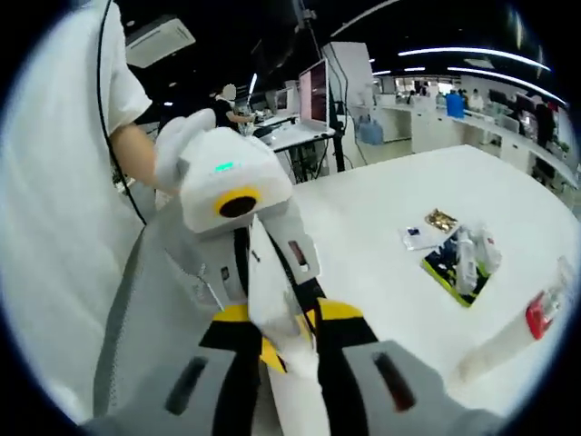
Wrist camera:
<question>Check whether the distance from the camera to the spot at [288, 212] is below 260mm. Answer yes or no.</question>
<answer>yes</answer>
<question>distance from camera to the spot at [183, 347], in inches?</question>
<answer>~8.0in</answer>
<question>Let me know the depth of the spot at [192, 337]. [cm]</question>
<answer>~21.9cm</answer>
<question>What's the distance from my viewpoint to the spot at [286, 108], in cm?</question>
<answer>~135.3cm</answer>
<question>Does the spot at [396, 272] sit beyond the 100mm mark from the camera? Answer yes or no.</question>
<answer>yes</answer>
